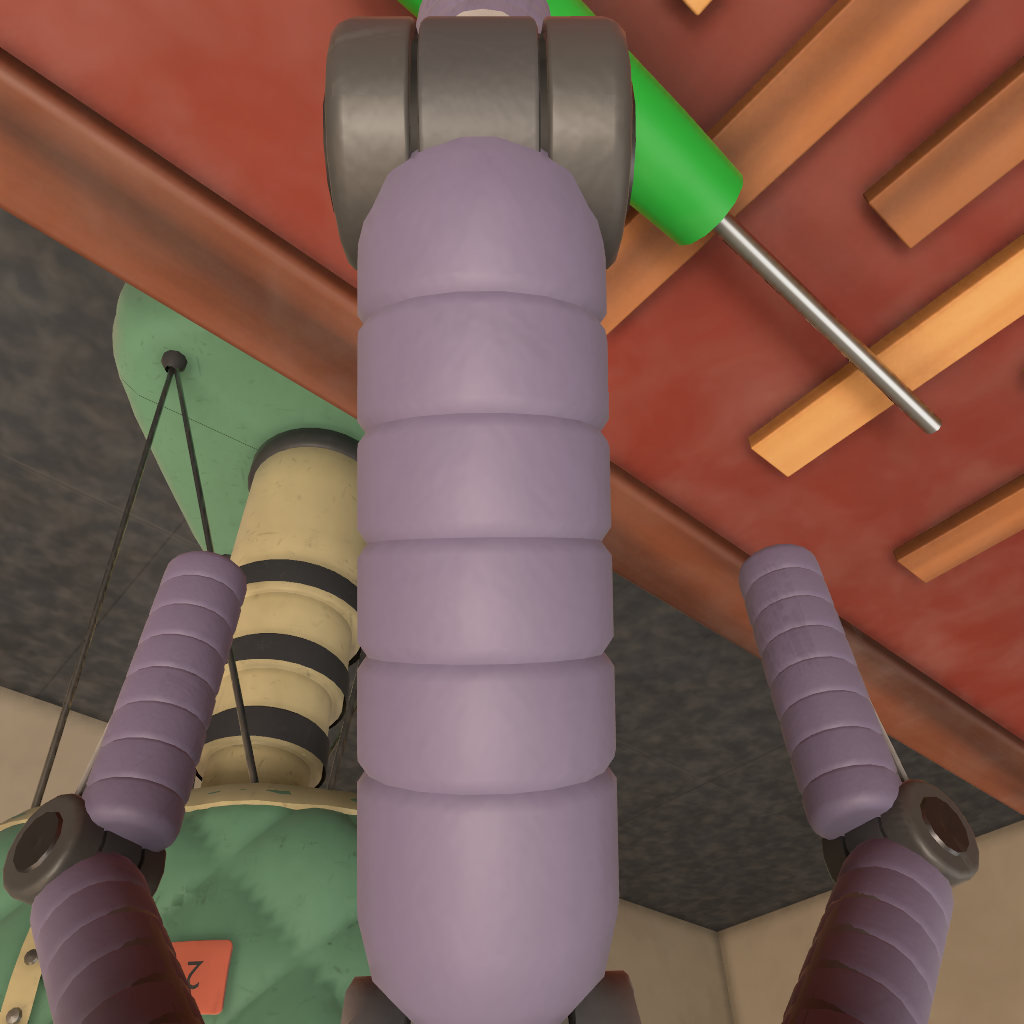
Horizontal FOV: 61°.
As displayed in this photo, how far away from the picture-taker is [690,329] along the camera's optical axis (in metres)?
0.35

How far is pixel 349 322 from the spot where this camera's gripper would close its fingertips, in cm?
22.1

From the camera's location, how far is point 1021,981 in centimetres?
213.3

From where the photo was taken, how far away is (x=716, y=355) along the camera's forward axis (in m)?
0.36

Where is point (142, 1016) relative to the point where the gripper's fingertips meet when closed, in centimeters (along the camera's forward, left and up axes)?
(-4.2, 3.6, -6.4)

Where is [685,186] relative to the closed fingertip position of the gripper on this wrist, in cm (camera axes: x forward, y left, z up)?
(13.8, -5.8, 9.1)

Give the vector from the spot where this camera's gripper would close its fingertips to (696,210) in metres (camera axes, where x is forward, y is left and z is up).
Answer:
(0.143, -0.062, 0.086)

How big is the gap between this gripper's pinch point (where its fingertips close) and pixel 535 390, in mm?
91

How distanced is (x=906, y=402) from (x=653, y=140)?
154 mm

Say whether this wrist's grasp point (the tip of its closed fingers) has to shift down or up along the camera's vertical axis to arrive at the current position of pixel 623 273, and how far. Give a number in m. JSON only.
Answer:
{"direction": "up", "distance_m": 0.079}

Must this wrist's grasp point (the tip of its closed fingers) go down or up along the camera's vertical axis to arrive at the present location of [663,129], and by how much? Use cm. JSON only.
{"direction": "up", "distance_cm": 10.5}

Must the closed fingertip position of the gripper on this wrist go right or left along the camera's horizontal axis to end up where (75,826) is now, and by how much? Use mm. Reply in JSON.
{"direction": "left", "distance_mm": 54}

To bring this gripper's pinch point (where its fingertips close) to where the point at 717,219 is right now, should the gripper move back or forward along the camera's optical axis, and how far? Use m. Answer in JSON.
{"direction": "forward", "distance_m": 0.146}

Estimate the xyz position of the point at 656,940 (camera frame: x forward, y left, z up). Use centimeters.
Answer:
(264.3, -44.4, -131.7)

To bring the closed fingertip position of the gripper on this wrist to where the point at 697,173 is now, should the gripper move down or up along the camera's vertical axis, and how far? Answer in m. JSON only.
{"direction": "up", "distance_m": 0.095}

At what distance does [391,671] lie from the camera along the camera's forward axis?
42mm

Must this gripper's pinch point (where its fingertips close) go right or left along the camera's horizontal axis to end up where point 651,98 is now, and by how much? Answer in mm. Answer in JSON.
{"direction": "right", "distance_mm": 45}

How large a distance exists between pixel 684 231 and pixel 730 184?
0.02m

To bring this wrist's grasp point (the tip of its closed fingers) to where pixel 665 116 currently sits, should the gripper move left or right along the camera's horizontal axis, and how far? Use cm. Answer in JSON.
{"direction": "right", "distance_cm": 5.0}
